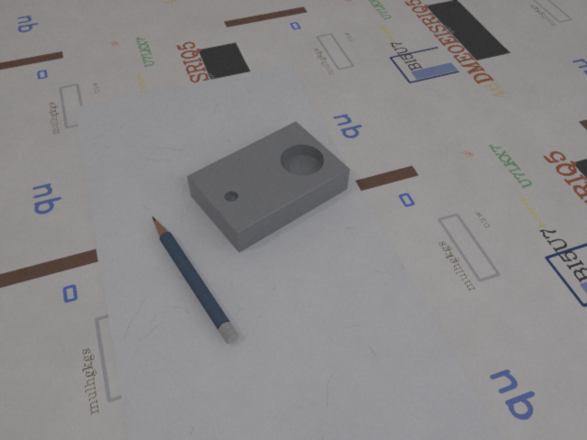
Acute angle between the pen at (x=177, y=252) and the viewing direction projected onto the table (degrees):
35
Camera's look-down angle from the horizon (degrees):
51
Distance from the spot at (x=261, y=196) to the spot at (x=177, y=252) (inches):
2.9
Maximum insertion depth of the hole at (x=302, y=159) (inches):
0.5
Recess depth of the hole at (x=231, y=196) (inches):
0.2
